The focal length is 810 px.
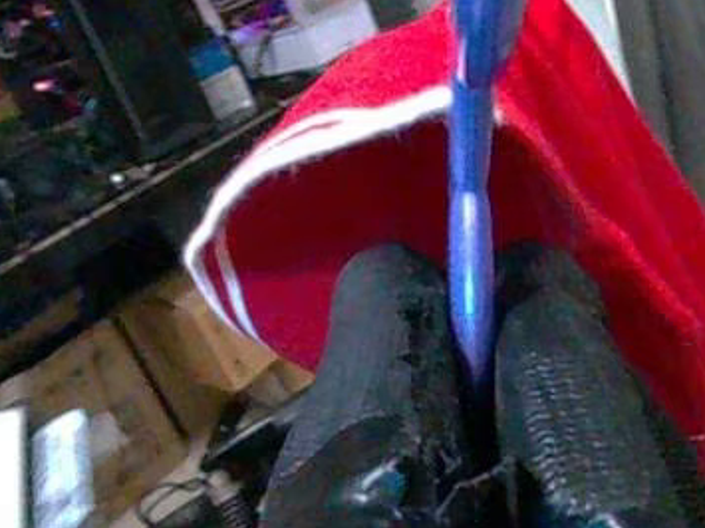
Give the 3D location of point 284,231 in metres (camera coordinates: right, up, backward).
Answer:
(-0.009, 0.005, -0.113)

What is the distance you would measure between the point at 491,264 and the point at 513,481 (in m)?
0.02

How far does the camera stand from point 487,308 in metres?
0.08

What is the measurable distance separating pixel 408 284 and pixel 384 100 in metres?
0.02

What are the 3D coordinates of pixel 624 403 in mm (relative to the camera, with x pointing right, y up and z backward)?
(22, -11, -64)

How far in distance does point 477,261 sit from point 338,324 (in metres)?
0.01

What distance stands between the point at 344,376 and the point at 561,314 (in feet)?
0.07

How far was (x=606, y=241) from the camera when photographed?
0.10 meters

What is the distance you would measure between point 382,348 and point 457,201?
0.69 inches

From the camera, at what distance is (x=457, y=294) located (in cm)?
7.7

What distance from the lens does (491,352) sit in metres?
0.07

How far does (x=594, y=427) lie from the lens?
6.2cm

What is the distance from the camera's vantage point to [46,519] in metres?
0.17

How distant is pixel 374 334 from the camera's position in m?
0.07

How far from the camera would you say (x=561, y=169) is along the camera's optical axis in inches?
3.77

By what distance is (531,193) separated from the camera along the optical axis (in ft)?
0.32

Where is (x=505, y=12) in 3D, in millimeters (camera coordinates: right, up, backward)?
(14, 22, -69)
